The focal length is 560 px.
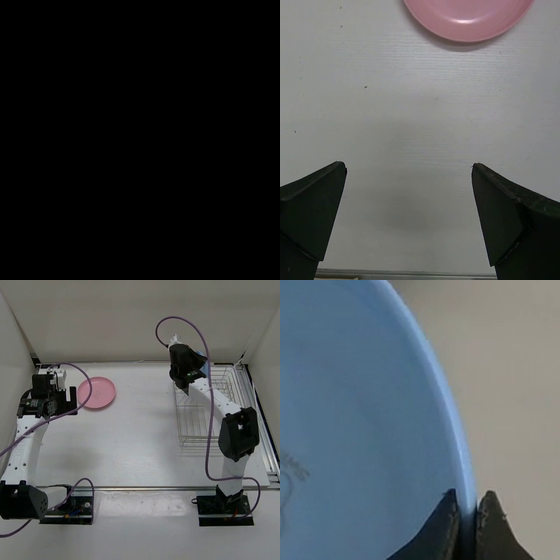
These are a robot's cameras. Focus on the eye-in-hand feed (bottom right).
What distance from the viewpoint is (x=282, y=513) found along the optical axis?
20.3cm

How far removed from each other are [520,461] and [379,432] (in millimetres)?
364

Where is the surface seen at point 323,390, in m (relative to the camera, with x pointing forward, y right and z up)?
(0.190, -0.031, 0.009)

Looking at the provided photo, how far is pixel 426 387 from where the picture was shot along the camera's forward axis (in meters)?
0.16

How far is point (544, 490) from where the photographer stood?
1.666 ft

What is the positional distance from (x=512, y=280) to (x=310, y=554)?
40.9cm

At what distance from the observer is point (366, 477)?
7.17 inches

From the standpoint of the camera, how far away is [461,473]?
145mm

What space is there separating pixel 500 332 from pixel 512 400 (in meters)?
0.07

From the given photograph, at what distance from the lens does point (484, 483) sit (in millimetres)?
543

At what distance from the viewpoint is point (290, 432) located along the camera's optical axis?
0.20 metres

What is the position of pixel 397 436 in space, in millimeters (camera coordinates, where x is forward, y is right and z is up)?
(173, -6, -5)

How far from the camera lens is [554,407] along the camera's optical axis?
1.665ft

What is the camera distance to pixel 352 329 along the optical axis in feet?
0.59

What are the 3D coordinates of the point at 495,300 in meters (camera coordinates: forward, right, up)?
(0.549, 0.074, 0.117)
